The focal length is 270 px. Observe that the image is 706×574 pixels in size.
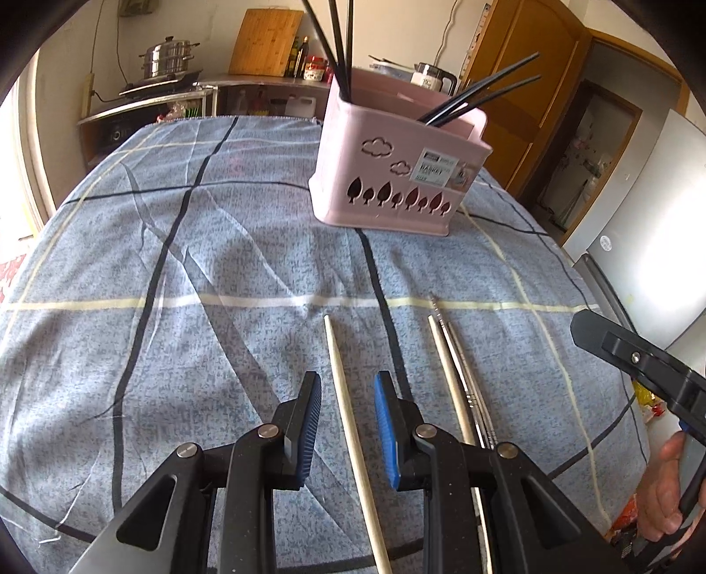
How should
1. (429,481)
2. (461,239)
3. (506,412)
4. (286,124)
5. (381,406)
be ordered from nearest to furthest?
(429,481) < (381,406) < (506,412) < (461,239) < (286,124)

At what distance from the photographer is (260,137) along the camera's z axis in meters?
0.340

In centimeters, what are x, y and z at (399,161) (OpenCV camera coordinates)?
(4.2, -12.3, 20.0)

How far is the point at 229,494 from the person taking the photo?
2.00 inches

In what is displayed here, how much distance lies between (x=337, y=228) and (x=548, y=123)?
1.893 meters

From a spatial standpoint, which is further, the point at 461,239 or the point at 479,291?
the point at 461,239

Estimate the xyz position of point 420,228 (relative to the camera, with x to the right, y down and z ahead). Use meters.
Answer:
(0.072, -0.082, 0.263)

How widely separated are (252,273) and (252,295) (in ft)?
0.065

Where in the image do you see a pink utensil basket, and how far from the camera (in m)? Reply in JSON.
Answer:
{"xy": [396, 172], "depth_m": 0.210}

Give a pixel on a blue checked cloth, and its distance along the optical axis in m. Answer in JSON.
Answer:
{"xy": [176, 265], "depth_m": 0.165}

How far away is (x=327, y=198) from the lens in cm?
22.7

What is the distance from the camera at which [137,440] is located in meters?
0.094

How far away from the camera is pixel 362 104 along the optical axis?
7.37 inches

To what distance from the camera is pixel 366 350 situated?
0.537ft

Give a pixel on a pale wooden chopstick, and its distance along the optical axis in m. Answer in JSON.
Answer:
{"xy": [348, 415], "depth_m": 0.135}

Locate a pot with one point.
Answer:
(170, 55)

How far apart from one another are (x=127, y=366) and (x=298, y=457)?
12.2 centimetres

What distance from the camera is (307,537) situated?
92 millimetres

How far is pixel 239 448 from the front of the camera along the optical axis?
0.069 m

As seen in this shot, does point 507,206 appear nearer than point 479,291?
No

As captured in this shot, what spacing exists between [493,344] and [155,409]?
0.766ft
